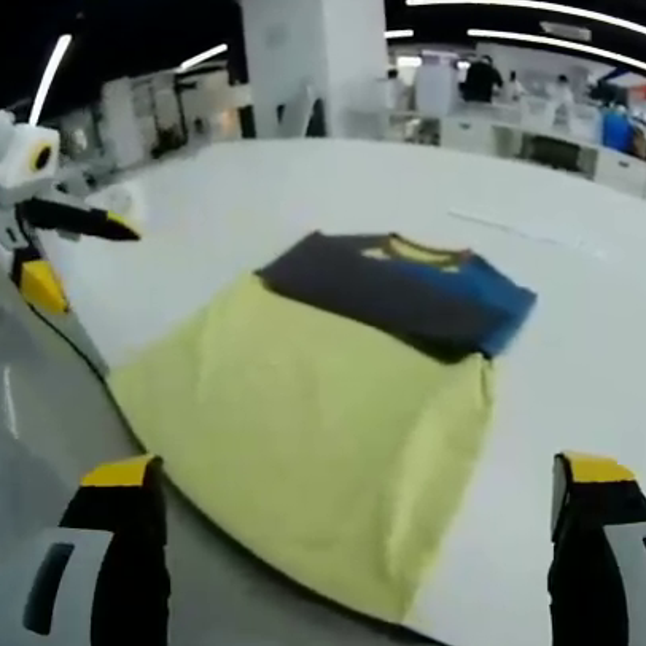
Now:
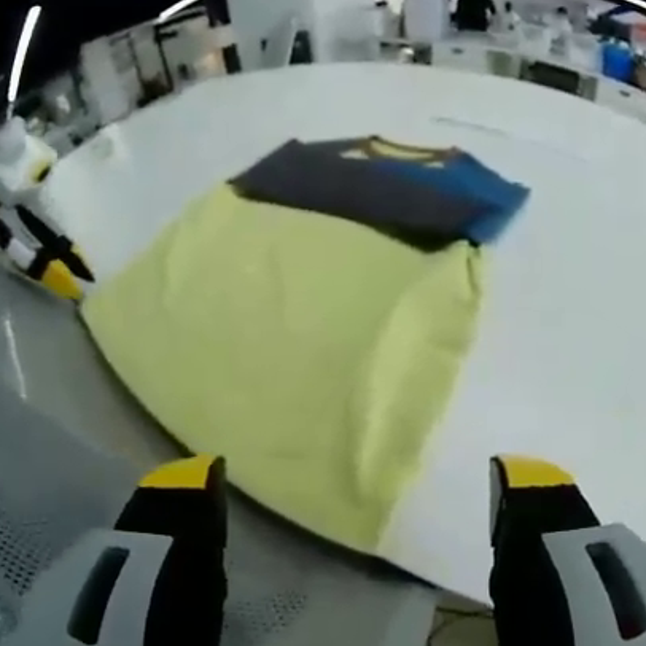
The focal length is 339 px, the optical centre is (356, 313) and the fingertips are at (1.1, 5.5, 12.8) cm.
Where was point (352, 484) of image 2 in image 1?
[381, 564]
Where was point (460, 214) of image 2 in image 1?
[475, 325]
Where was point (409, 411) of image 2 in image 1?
[431, 506]
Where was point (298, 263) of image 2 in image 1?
[326, 368]
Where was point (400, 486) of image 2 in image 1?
[423, 570]
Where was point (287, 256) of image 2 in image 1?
[313, 357]
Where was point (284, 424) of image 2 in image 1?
[318, 515]
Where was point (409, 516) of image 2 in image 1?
[431, 596]
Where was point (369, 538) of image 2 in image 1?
[397, 610]
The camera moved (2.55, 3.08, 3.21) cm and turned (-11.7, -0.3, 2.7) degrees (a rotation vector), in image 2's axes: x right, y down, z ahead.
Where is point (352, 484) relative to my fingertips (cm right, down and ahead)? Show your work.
Same point in image 1: (381, 564)
Lens distortion: too large to triangulate
Depth by eye ≈ 16.4 cm
Right of the camera ≈ -0.2 cm
Down from the camera ≈ 9.1 cm
From the fingertips = (right, down, depth) - fingertips = (-0.2, 9.1, 16.4) - (1.1, 5.5, 12.8) = (-1.3, 3.6, 3.6) cm
Between the fingers? no
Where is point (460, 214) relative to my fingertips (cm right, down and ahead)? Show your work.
Same point in image 1: (475, 325)
Lens distortion: too large to triangulate
Depth by eye ≈ 29.8 cm
Right of the camera ≈ 9.8 cm
Down from the camera ≈ -9.4 cm
From the fingertips = (right, down, depth) - fingertips = (9.8, -9.4, 29.8) - (1.1, 5.5, 12.8) = (8.7, -14.9, 17.0) cm
Between the fingers? no
